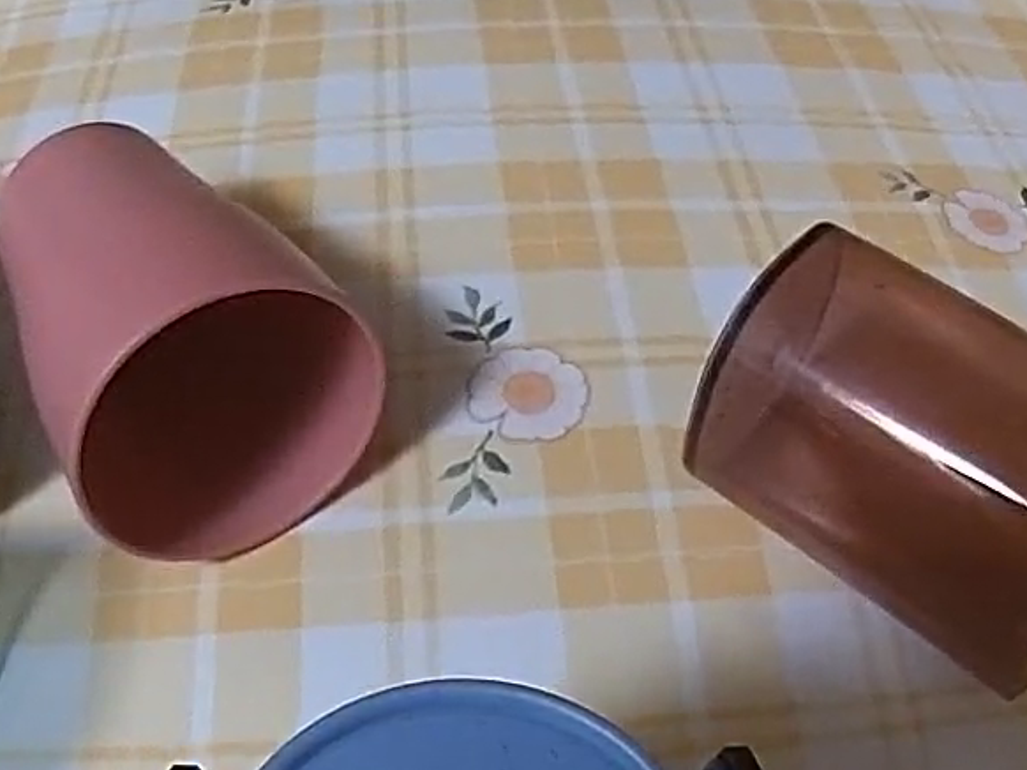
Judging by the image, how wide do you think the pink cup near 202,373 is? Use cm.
6.2 centimetres
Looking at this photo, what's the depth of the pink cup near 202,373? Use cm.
26.2 centimetres
